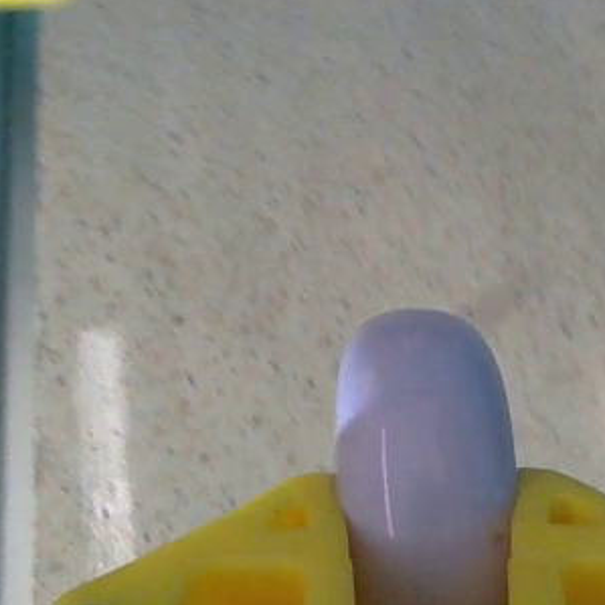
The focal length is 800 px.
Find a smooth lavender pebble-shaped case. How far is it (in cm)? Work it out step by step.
Location: (419, 403)
Endpoints: (345, 513), (515, 494)
Apparent size = √((515 − 345)² + (513 − 494)²) = 171 px
Real size ≈ 1.8 cm
Depth = focal length × real size / apparent size = 800 × 1.8 / 171 = 8.4 cm
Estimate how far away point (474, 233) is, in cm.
35.8
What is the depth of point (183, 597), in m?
0.07
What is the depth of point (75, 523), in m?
0.30
